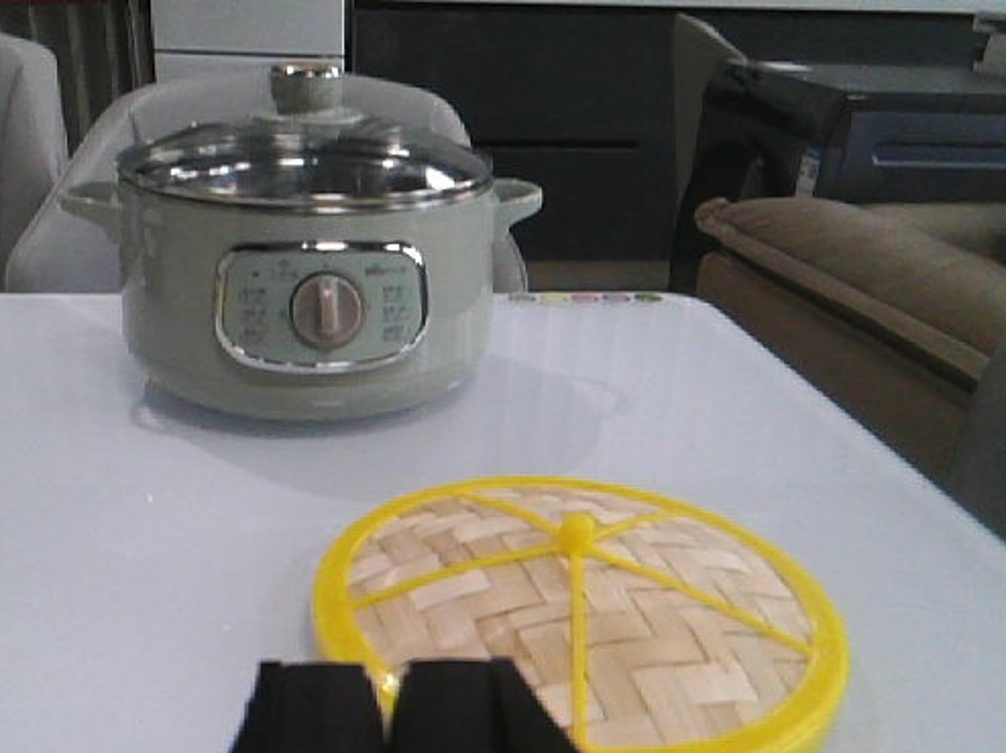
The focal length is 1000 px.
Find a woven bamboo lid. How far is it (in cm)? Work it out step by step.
Position in the image: (671, 640)
Opposite edges: (349, 530), (827, 723)
Apparent size = sqrt((827 - 349)^2 + (723 - 530)^2) = 515 px
True size ≈ 21.3 cm
Depth = focal length * true size / apparent size = 1000 * 21.3 / 515 = 41.4 cm
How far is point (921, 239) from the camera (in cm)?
132.4
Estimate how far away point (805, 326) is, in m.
1.407
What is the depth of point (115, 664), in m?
0.409
